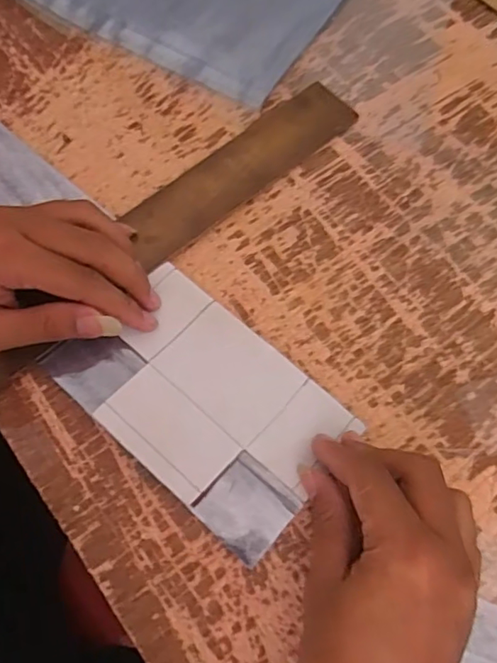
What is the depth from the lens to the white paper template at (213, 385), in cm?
33.2
